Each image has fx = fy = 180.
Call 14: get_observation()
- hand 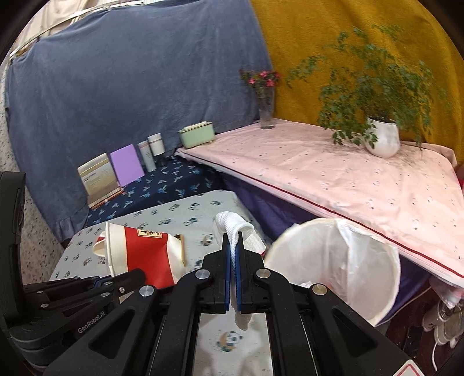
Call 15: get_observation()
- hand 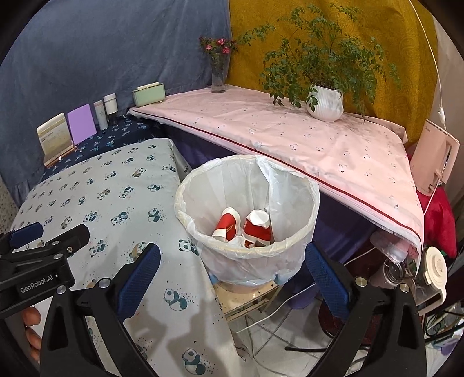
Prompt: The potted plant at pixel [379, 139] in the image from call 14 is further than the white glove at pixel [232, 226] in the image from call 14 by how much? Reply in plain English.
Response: My estimate is 330 mm.

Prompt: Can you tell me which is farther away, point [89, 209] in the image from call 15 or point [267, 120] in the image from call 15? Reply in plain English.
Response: Probably point [267, 120] in the image from call 15.

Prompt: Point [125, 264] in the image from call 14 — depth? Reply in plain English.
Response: About 141 mm from the camera.

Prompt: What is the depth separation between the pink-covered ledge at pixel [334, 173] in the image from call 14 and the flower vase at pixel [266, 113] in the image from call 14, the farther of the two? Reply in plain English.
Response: That's about 607 mm.

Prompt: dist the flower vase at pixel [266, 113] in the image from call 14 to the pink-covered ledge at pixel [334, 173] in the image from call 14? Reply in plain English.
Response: Approximately 770 mm.

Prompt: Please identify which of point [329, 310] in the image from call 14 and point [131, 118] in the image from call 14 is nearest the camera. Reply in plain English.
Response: Point [329, 310] in the image from call 14 is closer.

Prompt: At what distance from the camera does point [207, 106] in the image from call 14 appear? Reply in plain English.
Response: The camera is 1063 mm from point [207, 106] in the image from call 14.

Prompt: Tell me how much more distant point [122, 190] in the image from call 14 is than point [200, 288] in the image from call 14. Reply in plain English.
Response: Roughly 759 mm farther from the camera.

